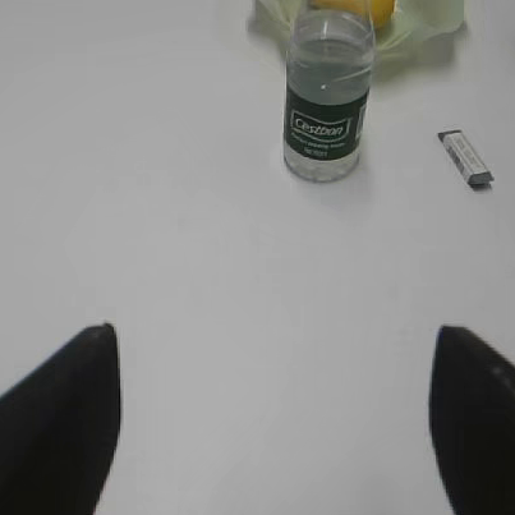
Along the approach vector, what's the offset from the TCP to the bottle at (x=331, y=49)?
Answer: 0.307 meters
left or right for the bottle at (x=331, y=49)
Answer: Right
